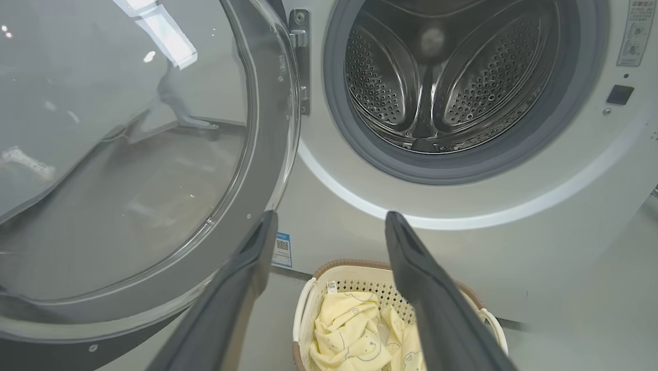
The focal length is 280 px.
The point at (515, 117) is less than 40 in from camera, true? Yes.
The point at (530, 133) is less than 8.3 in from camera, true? No.
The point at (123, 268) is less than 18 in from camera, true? Yes.
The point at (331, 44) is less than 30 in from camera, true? Yes.
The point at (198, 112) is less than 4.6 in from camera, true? No.
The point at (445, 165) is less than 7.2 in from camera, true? No.
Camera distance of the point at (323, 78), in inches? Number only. 15.1
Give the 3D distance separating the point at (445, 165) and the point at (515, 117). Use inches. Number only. 4.4
